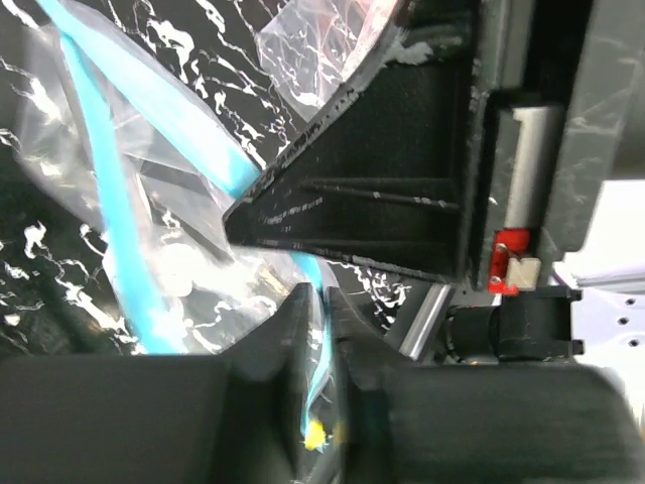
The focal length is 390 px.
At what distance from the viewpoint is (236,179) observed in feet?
0.433

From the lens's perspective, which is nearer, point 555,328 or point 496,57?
point 496,57

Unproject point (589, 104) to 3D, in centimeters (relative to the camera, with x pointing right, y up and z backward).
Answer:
(5.1, 2.7, -7.4)

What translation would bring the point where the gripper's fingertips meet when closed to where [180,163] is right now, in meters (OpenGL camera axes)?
(-0.109, 0.083, -0.154)

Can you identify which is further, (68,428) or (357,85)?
(357,85)

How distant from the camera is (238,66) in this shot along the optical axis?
14.94 inches

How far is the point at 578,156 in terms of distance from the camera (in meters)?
0.080

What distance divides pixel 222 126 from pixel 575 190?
32.6cm

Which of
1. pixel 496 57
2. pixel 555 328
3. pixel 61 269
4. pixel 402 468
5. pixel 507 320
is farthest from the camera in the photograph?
pixel 507 320

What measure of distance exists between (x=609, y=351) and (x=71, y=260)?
43.6cm

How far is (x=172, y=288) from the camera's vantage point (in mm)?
304

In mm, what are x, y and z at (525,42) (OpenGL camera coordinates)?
(40, 40, -76)

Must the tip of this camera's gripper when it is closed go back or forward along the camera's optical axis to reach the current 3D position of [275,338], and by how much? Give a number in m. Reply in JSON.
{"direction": "back", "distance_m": 0.057}

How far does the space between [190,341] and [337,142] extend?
0.247m

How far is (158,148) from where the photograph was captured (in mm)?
299

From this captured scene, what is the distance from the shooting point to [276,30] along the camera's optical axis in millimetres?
406

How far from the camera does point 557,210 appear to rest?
3.42 inches

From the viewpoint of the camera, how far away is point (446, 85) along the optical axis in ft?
0.299

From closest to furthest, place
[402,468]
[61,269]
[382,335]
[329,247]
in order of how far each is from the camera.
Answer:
[402,468] < [329,247] < [61,269] < [382,335]

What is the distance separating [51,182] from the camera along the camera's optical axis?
0.272 m

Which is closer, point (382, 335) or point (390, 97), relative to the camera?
point (390, 97)

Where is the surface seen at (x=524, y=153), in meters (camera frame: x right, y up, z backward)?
(0.044, 0.020, -0.086)

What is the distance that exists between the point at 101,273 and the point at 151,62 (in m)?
0.185

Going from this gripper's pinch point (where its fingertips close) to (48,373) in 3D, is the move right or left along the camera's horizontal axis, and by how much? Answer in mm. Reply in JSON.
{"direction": "left", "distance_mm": 22}

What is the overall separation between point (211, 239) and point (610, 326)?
357mm

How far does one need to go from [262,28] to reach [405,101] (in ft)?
1.190

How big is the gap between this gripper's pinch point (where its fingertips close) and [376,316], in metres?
0.282
